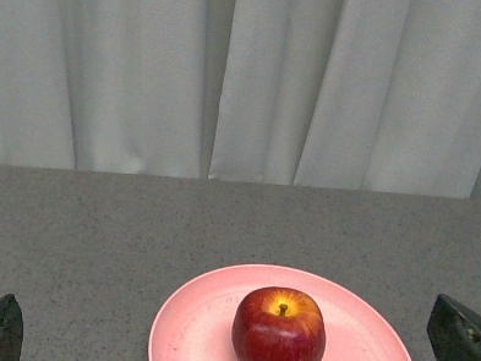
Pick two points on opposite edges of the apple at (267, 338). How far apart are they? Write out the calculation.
Actual size ≈ 7.3 cm
Endpoints: (233, 338), (324, 338)
Apparent size = 324 - 233 = 91 px
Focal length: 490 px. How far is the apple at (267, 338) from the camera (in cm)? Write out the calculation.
Distance = focal length × actual size / apparent size = 490 × 7.3 / 91 = 39.3 cm
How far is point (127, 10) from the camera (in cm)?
60.8
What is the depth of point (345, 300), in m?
0.49
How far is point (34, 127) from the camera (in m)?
0.71
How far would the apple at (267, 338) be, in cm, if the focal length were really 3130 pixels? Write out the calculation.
Distance = focal length × actual size / apparent size = 3130 × 7.3 / 91 = 251.1 cm
